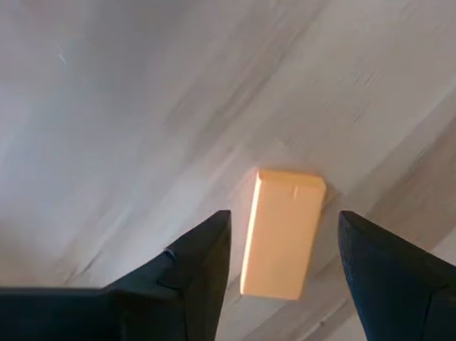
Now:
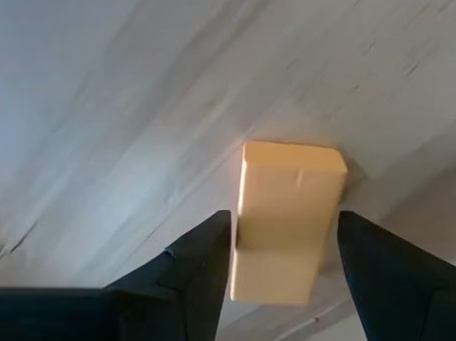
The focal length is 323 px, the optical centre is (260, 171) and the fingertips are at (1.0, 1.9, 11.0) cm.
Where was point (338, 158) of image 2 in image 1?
[320, 180]
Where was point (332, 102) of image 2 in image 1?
[309, 143]
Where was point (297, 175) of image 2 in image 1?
[294, 190]
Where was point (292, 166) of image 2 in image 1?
[290, 183]
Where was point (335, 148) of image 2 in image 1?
[316, 174]
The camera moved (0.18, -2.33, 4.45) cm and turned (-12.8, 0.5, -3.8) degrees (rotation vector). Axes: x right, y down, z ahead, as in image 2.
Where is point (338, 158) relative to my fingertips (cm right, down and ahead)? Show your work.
Match in image 1: (320, 180)
Lens distortion: small
Without the rotation = (320, 180) rotated by (12.8, -0.5, 3.8) degrees = (320, 111)
Disparity in y = 111 - 158 = -47 px
Pixels from centre = 111 - 171 = -60 px
Depth = (focal length * move down - pixels from centre * move ahead) / disparity = (323 * (-2.33) - (-60) * 4.45) / (-47) = (-752.59 - (-267)) / (-47) = -485.59 / (-47) = 10.3 cm
Right of the camera = (x - centre x) * depth / focal length = (338 - 260) * 10.3 / 323 = 2.5 cm
Down from the camera = (y - centre y) * depth / focal length = (158 - 171) * 10.3 / 323 = -0.4 cm
From the fingertips = (right, down, depth) - fingertips = (2.5, -0.4, 10.3) - (1.0, 1.9, 11.0) = (1.5, -2.3, -0.7) cm
If I closed now, would that point be between the fingertips? no
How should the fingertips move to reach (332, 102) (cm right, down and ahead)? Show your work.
Match in image 1: (309, 143)
Lens distortion: small
Without the rotation = (309, 143) rotated by (12.8, -0.5, 3.8) degrees = (313, 71)
Disparity in y = 71 - 102 = -31 px
Pixels from centre = 71 - 171 = -100 px
Depth = (focal length * move down - pixels from centre * move ahead) / disparity = (323 * (-2.33) - (-100) * 4.45) / (-31) = (-752.59 - (-445)) / (-31) = -307.59 / (-31) = 9.9 cm
Right of the camera = (x - centre x) * depth / focal length = (332 - 260) * 9.9 / 323 = 2.2 cm
Down from the camera = (y - centre y) * depth / focal length = (102 - 171) * 9.9 / 323 = -2.1 cm
From the fingertips = (right, down, depth) - fingertips = (2.2, -2.1, 9.9) - (1.0, 1.9, 11.0) = (1.2, -4.0, -1.1) cm
If I closed now, would that point be between the fingertips? no
